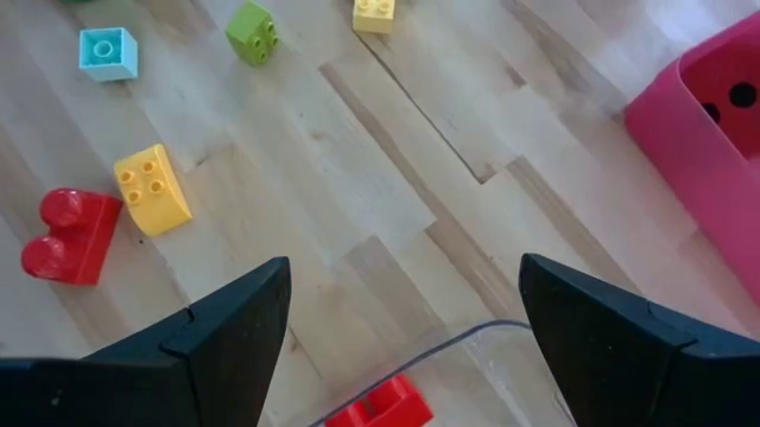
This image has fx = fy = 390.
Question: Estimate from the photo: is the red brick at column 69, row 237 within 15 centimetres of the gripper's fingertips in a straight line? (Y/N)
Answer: N

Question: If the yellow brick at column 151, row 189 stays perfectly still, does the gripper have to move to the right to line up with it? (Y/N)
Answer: N

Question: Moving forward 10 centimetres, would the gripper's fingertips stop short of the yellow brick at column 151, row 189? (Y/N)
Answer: Y

